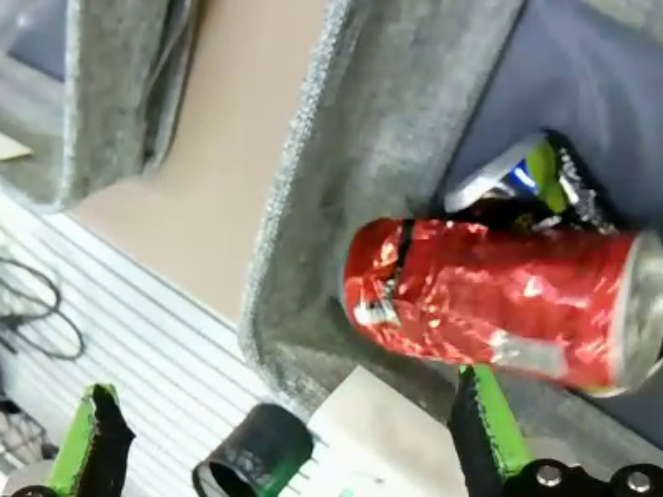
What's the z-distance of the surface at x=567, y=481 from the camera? roughly 10.0 cm
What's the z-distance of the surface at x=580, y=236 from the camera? roughly 20.2 cm
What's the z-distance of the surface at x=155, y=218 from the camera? roughly 37.4 cm
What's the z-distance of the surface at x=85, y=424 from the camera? roughly 11.7 cm
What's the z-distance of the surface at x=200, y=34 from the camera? roughly 30.9 cm
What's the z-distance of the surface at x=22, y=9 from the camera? roughly 34.5 cm
